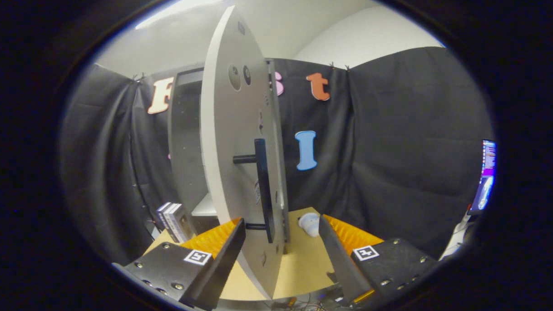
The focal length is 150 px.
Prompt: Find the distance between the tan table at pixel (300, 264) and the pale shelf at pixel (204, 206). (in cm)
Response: 49.0 centimetres.

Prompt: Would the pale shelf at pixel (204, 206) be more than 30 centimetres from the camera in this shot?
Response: Yes.

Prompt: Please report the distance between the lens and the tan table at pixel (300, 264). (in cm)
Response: 45.7 centimetres.

